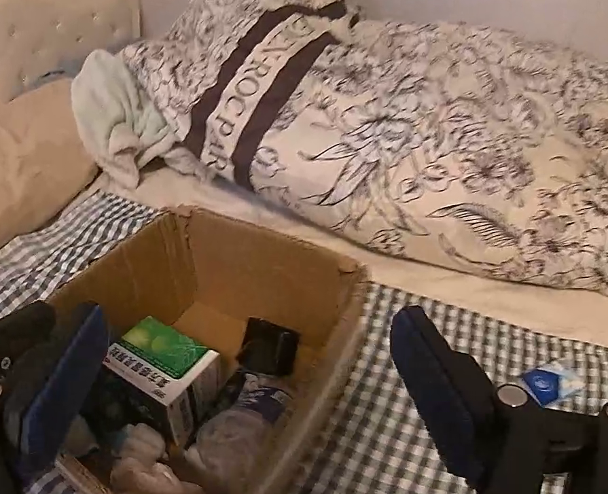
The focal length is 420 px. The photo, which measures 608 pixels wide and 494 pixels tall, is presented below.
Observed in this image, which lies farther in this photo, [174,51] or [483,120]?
[174,51]

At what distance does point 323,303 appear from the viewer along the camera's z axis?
421 mm

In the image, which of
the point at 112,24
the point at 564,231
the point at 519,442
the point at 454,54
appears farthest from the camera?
the point at 112,24

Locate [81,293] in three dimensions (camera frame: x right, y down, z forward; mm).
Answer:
(-203, 48, 347)

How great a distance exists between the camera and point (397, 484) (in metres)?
0.351

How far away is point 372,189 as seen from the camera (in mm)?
561

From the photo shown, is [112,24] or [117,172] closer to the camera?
[117,172]

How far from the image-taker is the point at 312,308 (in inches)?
16.96

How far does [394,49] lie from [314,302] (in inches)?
22.14

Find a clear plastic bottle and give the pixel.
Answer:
(245, 425)

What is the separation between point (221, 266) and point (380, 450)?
26.2 centimetres

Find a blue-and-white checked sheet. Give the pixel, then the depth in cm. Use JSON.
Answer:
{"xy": [388, 486], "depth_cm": 34.9}

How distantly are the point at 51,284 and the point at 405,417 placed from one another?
482mm

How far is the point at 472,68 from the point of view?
2.060 feet

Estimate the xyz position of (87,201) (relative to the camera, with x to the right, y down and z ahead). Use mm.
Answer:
(-384, -75, 676)

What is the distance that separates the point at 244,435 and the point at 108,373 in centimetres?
14.2

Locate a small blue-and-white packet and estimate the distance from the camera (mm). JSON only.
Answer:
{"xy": [547, 384], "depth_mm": 403}

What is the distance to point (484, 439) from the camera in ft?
0.283

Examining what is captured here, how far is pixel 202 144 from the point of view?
62.5cm

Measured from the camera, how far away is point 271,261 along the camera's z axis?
0.421 m
